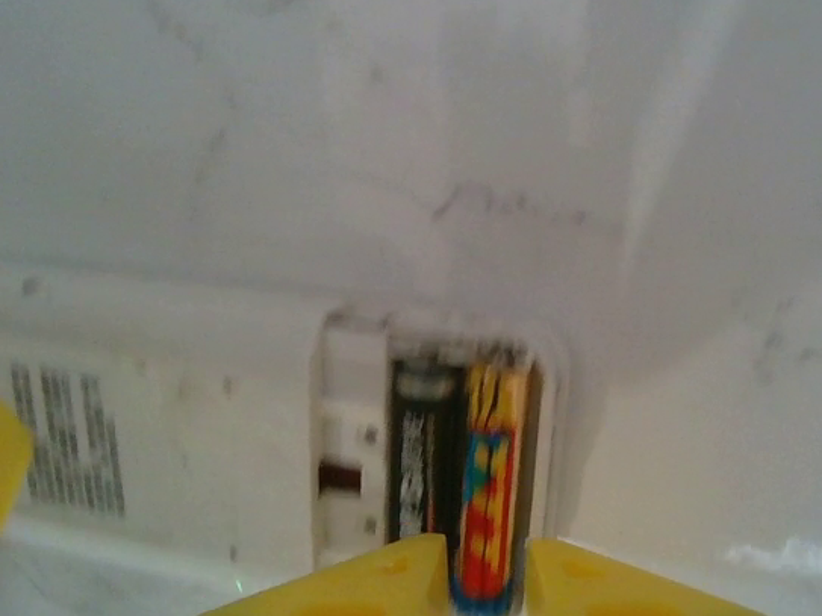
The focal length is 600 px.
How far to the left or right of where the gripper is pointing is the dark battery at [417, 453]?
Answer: My estimate is 11 mm left.
